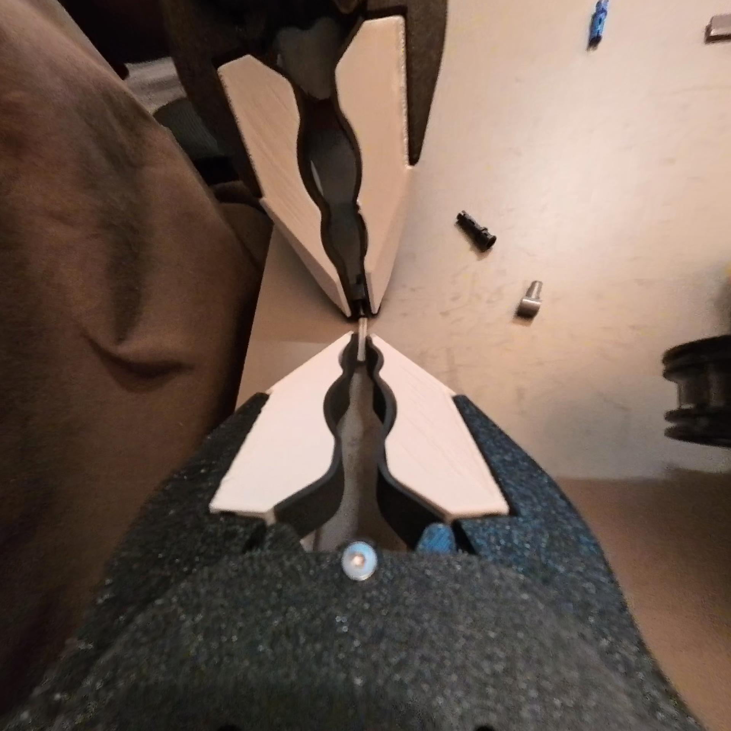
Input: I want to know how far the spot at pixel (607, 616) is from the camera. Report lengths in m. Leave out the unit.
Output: 0.049
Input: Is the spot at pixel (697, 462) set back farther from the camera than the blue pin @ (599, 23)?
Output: No
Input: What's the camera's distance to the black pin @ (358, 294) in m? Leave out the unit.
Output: 0.158
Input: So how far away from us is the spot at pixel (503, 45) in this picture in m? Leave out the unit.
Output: 0.176
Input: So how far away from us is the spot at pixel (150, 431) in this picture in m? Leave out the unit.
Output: 0.158
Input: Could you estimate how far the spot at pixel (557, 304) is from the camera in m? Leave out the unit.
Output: 0.138
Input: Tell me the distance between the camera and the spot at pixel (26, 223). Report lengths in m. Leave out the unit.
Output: 0.126
